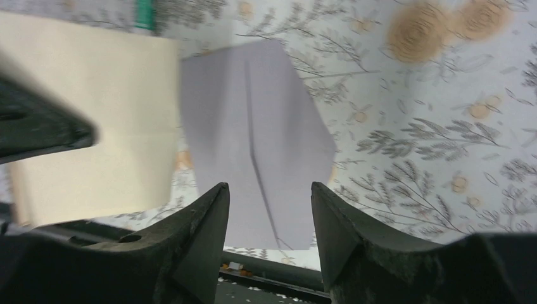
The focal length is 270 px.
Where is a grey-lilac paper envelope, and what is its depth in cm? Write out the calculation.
Pixel: (259, 140)
Opposite edges: (238, 47), (286, 249)
Apparent size = √((286 − 238)² + (249 − 47)²) = 208 px
True size ≈ 22.1 cm
Depth = focal length × true size ÷ apparent size = 270 × 22.1 ÷ 208 = 28.7 cm
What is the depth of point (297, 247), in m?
0.300
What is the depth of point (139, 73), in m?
0.172
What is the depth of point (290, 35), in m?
0.252
